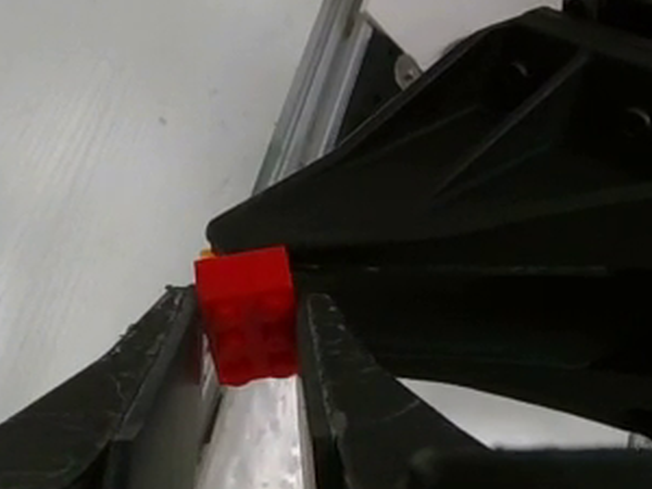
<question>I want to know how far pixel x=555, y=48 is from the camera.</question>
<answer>0.171 m.</answer>
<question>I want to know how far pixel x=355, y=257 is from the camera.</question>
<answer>0.151 m.</answer>
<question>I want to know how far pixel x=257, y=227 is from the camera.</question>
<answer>0.160 m.</answer>
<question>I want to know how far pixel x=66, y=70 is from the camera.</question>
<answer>0.417 m.</answer>
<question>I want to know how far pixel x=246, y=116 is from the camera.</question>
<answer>0.506 m.</answer>
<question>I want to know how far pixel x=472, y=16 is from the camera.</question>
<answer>0.685 m.</answer>
